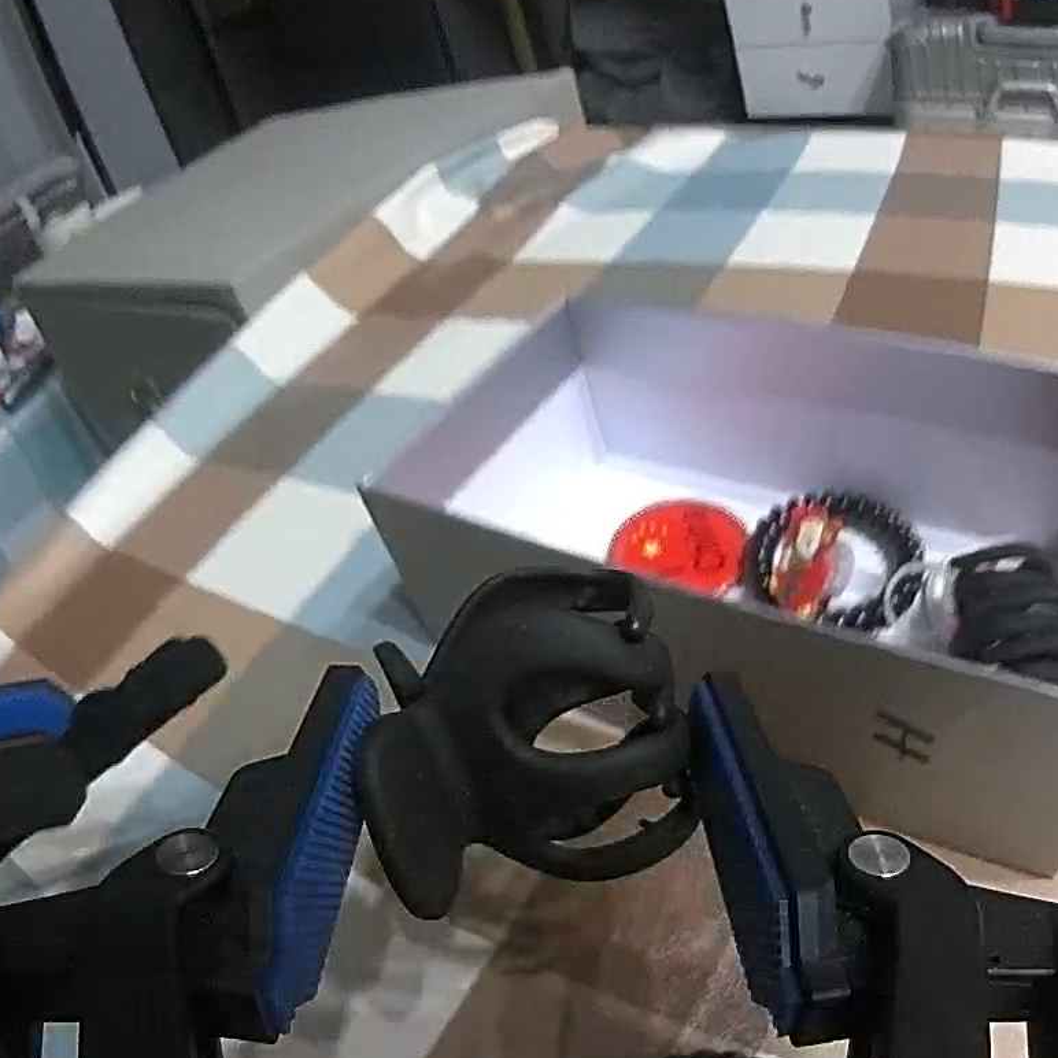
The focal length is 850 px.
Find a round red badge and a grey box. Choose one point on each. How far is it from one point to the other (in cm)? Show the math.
Round red badge: at (687, 544), depth ~ 24.1 cm
Grey box: at (618, 407), depth ~ 27.5 cm
Gap across the image ~ 4.5 cm
Depth gap = 27.5 - 24.1 = 3.4 cm
Distance = sqrt(gap across the image**2 + depth gap**2) = sqrt(4.5**2 + 3.4**2) = 5.6 cm
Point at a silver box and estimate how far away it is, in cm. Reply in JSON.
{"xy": [968, 73], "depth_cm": 111.8}
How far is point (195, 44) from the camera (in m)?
2.260
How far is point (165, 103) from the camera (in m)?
2.490
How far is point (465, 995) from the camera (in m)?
0.160
